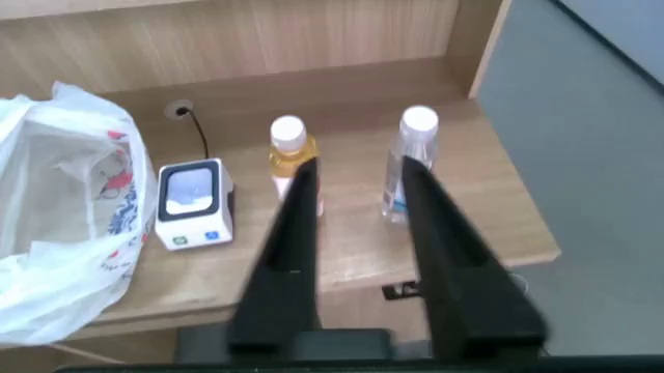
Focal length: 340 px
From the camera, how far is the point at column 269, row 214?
528 millimeters
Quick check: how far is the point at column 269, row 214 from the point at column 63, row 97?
365 millimeters
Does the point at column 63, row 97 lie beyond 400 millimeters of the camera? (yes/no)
yes
